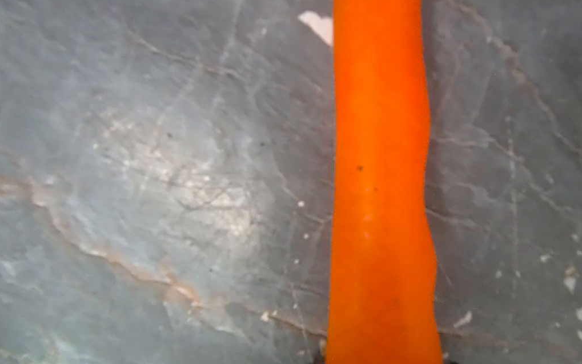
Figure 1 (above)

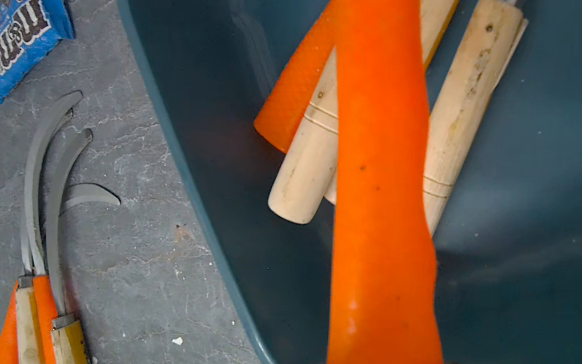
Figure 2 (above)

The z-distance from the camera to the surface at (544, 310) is 14.4 cm.
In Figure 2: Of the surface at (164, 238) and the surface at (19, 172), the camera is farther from the surface at (19, 172).
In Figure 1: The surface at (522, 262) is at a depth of 8.3 cm.
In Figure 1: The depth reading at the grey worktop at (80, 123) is 9.4 cm.
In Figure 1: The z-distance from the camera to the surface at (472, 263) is 8.5 cm.
